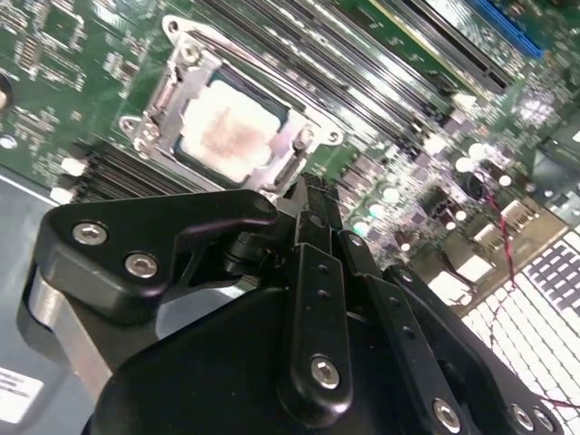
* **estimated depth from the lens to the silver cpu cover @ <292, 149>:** 19.1 centimeters
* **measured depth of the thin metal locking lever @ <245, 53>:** 17.2 centimeters
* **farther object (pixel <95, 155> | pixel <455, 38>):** pixel <95, 155>
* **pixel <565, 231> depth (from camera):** 17.8 centimeters
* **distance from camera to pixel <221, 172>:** 19.6 centimeters
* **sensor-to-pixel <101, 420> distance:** 4.9 centimeters
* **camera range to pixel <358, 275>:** 10.3 centimeters
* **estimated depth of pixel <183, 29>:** 16.7 centimeters
